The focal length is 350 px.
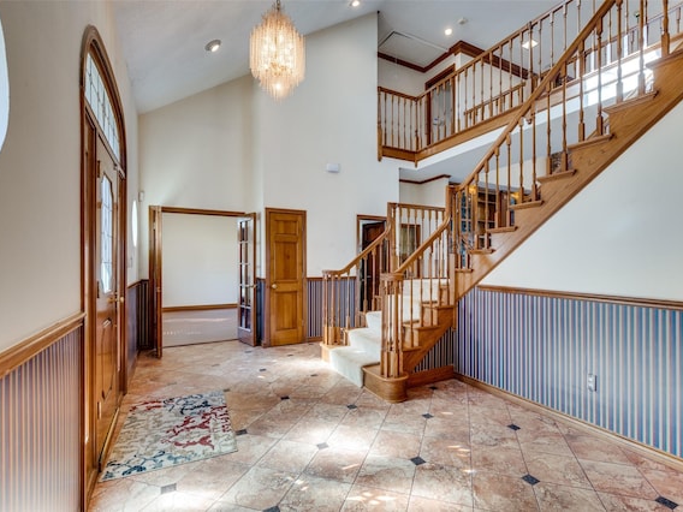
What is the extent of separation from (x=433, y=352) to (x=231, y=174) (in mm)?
4369

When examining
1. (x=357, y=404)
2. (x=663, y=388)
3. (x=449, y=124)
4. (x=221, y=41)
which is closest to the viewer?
(x=663, y=388)

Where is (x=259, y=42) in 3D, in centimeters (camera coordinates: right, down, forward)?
(-84, -219, 368)

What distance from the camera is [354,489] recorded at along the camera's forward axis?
210cm

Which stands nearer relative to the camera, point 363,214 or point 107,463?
point 107,463

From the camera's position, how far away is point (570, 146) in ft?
9.20

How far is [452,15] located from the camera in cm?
638

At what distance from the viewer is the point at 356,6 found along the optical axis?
572cm

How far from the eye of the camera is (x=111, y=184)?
10.2 feet

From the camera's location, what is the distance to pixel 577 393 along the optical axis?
110 inches

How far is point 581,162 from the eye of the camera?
2.74 metres

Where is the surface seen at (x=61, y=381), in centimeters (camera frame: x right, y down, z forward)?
(-126, 57, 166)

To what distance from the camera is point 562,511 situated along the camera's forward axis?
6.11 ft

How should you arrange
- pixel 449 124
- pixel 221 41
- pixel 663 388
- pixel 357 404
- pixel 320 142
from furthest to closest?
pixel 449 124 > pixel 320 142 > pixel 221 41 > pixel 357 404 > pixel 663 388

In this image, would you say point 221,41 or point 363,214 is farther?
point 363,214

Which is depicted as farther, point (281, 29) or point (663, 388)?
point (281, 29)

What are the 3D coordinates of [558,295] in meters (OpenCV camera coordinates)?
(1.83, 0.33, 2.90)

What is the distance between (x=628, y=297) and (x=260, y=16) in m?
4.65

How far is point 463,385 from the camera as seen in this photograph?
12.4ft

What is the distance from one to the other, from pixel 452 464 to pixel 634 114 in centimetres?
276

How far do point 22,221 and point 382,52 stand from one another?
8.00 m

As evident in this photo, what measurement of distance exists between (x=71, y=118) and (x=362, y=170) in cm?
486

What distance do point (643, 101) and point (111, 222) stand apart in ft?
14.0
